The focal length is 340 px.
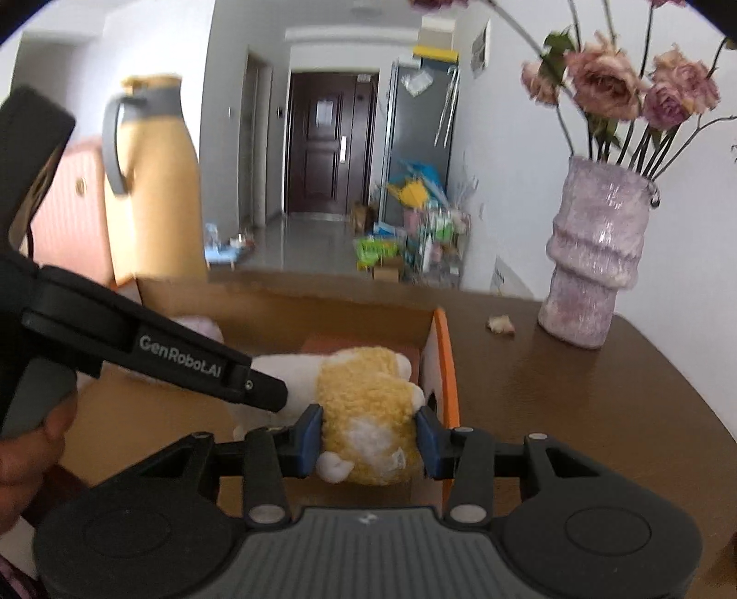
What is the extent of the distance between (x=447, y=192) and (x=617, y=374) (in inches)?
98.79

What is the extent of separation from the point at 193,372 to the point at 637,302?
686mm

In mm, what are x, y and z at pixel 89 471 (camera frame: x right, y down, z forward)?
(-205, 101, 173)

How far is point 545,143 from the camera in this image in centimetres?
91.5

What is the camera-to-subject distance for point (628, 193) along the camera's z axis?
282 millimetres

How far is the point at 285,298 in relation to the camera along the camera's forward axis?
0.297 m

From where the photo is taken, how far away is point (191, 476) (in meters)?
0.065

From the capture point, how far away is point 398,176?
8.626 feet

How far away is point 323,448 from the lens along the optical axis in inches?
5.07

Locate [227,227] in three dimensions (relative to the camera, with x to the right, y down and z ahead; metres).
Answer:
(-1.391, -1.039, 3.059)

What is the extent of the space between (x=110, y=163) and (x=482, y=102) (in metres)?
2.015

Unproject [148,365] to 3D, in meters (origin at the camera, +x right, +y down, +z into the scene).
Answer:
(-0.065, 0.009, 0.086)

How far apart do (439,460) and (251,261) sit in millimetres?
3114

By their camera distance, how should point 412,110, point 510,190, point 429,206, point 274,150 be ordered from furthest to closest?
point 274,150, point 412,110, point 429,206, point 510,190

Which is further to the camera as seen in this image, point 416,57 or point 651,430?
point 416,57

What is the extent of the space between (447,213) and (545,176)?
2.647 feet

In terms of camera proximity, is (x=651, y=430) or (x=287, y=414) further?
(x=651, y=430)

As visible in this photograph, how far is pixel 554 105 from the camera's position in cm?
33.8

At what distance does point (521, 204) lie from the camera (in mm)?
1141

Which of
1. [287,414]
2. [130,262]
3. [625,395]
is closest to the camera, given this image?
[287,414]

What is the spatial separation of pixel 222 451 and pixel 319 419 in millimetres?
46

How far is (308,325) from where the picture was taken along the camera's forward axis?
30.6 centimetres

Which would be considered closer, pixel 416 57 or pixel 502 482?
pixel 502 482
